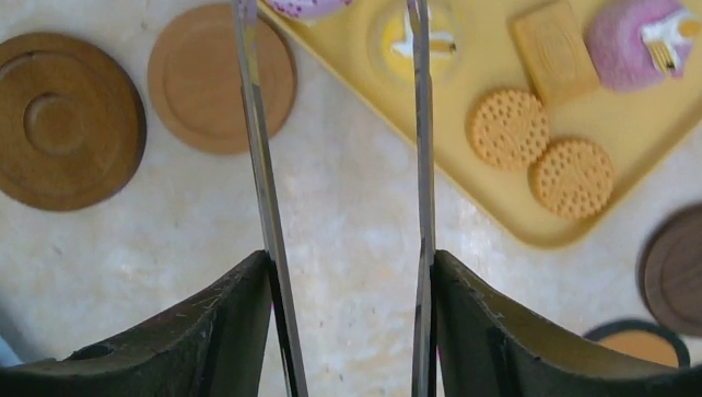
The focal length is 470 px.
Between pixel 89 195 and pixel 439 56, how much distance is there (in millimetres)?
234

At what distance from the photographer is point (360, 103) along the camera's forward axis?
0.960 ft

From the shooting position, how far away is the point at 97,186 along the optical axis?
0.987ft

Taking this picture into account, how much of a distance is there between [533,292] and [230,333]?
0.256m

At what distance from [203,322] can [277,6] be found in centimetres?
21.2

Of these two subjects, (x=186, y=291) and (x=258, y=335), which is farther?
(x=186, y=291)

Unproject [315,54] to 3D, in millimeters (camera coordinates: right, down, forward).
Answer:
(-20, -84, 274)

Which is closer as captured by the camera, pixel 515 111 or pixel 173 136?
pixel 515 111

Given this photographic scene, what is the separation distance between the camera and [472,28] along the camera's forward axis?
27.9cm

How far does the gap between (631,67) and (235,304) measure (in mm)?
252

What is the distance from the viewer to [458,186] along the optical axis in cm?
28.6

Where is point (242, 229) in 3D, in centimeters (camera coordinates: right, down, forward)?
(-7.0, 2.0, 30.9)

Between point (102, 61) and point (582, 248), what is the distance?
321 millimetres

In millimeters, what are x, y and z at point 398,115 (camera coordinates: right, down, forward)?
(29, -51, 290)

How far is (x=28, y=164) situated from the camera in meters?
0.301

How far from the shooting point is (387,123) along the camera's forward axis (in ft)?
0.963

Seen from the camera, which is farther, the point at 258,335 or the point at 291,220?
the point at 291,220

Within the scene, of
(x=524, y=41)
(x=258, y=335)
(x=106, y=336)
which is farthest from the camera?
(x=106, y=336)

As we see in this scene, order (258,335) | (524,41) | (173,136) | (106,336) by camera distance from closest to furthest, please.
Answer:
(258,335), (524,41), (173,136), (106,336)

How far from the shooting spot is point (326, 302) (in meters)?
0.314

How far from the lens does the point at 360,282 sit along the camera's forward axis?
31.1cm

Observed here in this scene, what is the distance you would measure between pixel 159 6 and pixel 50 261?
0.599ft

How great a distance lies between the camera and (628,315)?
306 millimetres
